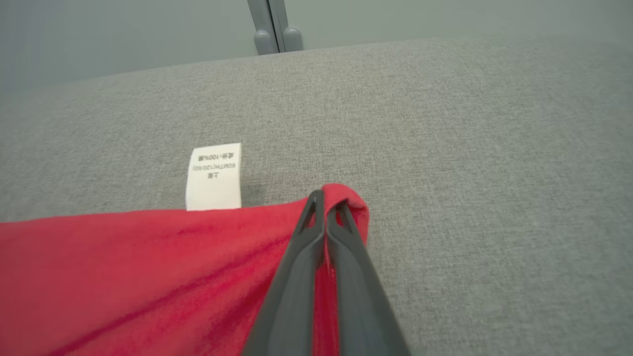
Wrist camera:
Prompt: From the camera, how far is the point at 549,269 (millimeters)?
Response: 112

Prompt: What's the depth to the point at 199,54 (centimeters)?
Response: 57.6

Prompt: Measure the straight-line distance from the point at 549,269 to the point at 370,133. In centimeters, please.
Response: 11.7

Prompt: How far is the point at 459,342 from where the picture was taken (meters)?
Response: 0.099

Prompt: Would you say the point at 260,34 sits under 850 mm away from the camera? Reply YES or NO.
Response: YES

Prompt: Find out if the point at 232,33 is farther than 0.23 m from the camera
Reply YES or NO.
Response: YES

